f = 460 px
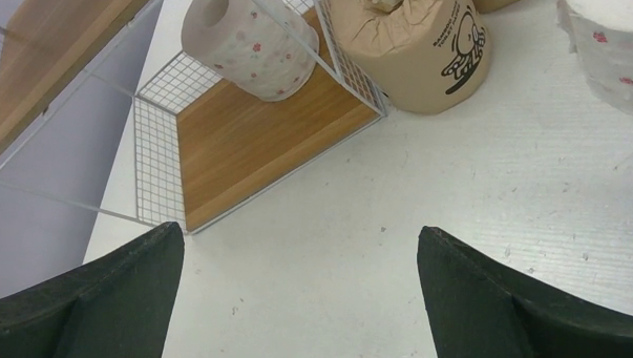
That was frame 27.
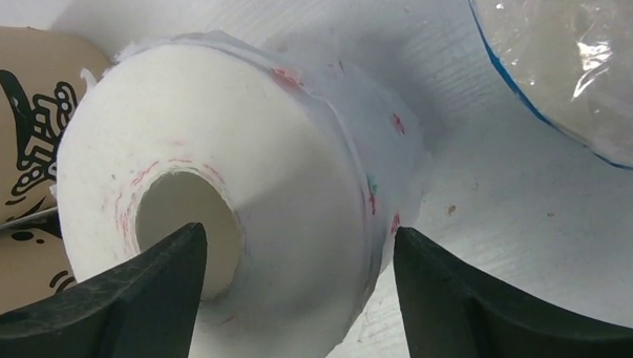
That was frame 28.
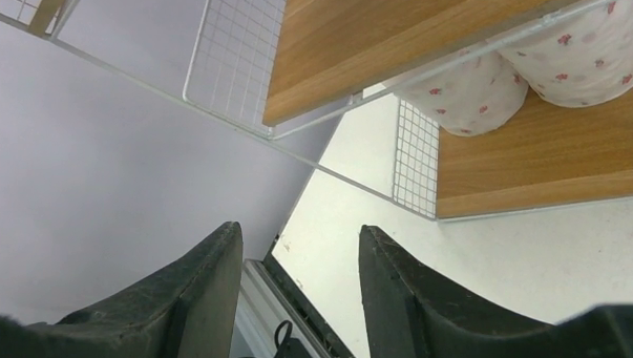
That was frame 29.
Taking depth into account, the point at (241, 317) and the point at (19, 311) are thirty-one centimetres apart.
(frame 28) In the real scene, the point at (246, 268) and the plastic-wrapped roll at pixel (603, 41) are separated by ten centimetres, point to point.
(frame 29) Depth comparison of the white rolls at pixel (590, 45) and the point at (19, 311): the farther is the point at (19, 311).
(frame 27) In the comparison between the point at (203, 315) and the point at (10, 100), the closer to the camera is the point at (10, 100).
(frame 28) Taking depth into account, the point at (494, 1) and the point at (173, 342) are eleven centimetres apart.
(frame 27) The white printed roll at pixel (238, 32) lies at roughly forty-five centimetres from the camera.
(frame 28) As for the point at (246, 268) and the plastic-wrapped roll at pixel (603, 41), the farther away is the point at (246, 268).
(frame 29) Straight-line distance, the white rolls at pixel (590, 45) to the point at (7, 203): sixty-three centimetres.
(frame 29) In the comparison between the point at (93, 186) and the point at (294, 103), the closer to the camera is the point at (294, 103).
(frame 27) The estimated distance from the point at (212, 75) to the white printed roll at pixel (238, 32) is twenty-two centimetres.
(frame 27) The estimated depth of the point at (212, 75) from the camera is sixty-five centimetres.
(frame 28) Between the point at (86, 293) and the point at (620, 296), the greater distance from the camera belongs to the point at (620, 296).
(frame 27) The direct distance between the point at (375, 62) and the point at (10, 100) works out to thirty-three centimetres.
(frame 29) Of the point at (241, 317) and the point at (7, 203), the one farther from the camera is the point at (241, 317).
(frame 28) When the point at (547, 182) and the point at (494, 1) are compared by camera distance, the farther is the point at (547, 182).
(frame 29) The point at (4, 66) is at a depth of forty-nine centimetres.
